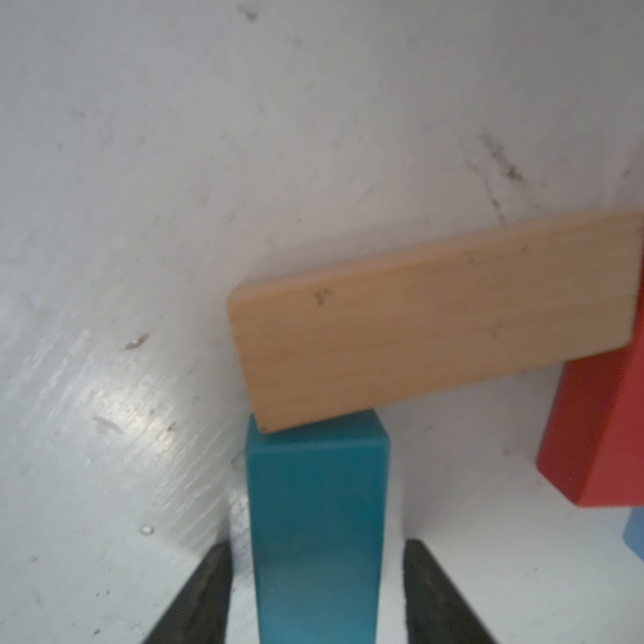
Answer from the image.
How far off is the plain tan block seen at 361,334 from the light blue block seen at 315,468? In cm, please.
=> 3
